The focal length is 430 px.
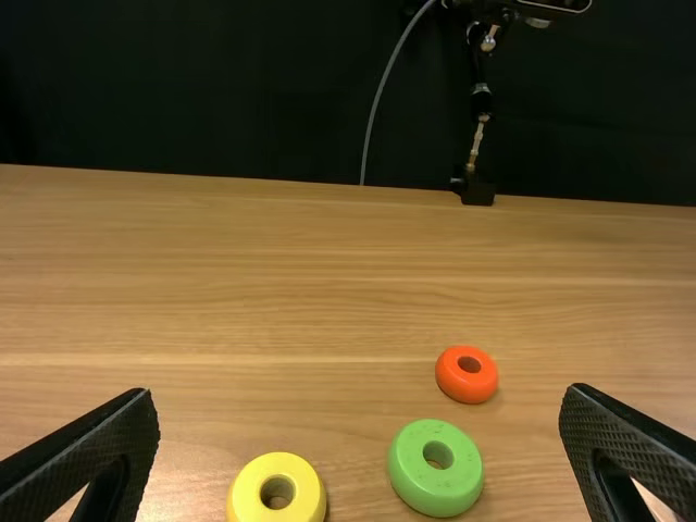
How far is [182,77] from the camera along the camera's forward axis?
1.895 feet

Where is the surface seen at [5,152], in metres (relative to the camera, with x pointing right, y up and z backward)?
(-0.491, 0.151, -0.597)

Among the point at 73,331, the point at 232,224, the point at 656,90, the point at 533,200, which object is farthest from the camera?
the point at 656,90

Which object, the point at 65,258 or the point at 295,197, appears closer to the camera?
the point at 65,258

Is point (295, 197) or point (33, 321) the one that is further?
point (295, 197)

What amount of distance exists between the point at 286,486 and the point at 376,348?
0.136 meters

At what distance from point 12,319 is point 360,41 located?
0.514m

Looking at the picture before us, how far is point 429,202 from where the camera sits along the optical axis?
23.43 inches

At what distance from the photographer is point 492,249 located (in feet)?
1.616

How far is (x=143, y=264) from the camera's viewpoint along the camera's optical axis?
388mm

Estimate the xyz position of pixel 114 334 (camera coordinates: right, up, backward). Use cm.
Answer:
(-17.3, -5.5, -30.8)

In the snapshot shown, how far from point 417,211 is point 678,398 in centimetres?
33.9

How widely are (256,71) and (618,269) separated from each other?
52.6cm

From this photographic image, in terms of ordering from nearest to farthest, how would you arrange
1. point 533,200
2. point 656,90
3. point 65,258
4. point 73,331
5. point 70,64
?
1. point 73,331
2. point 65,258
3. point 70,64
4. point 533,200
5. point 656,90

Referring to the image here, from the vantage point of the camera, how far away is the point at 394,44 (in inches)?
23.47

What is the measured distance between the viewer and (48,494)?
56 millimetres

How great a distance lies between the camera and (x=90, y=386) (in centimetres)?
26.7

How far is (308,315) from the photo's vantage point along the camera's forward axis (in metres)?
0.353

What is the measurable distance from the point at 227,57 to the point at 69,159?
278 millimetres

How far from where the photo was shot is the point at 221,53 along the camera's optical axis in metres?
0.569

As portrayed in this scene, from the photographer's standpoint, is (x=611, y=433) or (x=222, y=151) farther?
(x=222, y=151)

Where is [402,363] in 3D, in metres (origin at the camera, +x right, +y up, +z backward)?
(0.038, -0.078, -0.317)

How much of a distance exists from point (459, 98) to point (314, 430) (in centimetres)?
56.7
